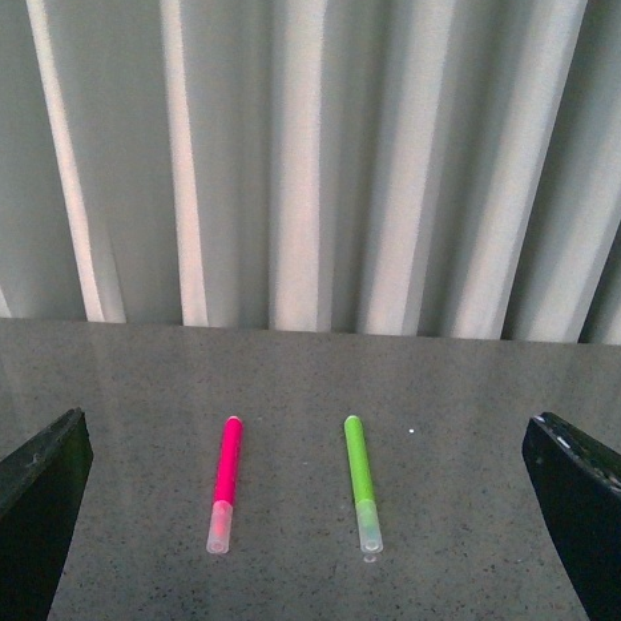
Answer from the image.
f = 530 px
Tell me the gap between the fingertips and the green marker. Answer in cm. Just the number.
36.7
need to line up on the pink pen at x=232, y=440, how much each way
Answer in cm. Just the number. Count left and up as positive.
[+2.9, -26.4]
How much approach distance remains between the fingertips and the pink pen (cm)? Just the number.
26.8
